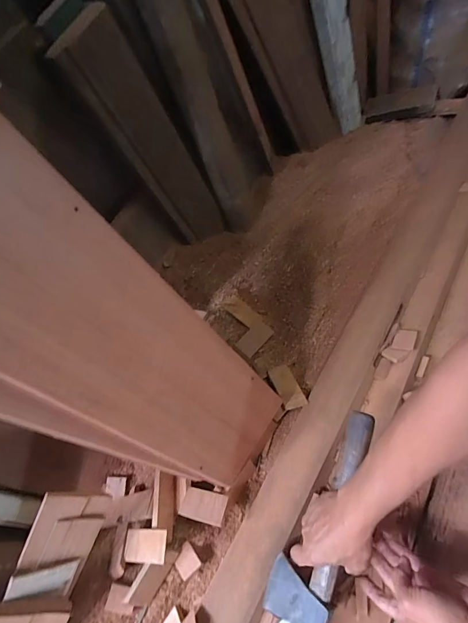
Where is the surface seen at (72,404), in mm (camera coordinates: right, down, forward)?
(-188, 110, 416)

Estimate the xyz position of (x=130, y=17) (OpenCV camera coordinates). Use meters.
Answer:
(-0.205, -0.585, 0.752)

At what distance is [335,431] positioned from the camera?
0.66 m

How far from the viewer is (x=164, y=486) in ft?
2.13

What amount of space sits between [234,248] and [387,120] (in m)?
0.88

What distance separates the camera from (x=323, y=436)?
2.158 ft

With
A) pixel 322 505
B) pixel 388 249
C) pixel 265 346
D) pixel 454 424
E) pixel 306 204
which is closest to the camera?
pixel 454 424

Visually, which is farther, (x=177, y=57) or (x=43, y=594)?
(x=177, y=57)

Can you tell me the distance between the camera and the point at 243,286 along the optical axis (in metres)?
0.96

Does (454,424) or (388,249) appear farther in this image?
(388,249)

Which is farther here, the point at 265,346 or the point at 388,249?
the point at 388,249

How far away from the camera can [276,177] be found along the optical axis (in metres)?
1.14

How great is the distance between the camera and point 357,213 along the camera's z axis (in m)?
1.03

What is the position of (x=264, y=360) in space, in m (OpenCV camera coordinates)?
(0.070, 0.112, 0.803)

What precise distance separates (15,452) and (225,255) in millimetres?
662

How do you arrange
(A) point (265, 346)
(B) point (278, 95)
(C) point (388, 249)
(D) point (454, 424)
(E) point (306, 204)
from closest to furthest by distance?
(D) point (454, 424), (A) point (265, 346), (C) point (388, 249), (E) point (306, 204), (B) point (278, 95)

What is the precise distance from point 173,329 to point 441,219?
816 mm

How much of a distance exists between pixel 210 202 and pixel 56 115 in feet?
1.33

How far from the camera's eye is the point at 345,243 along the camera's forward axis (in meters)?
0.97

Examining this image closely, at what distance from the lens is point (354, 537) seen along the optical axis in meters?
0.42

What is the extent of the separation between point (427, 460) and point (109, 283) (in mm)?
397

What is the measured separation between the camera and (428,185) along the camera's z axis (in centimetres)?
106.1

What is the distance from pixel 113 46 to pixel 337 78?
86.7cm
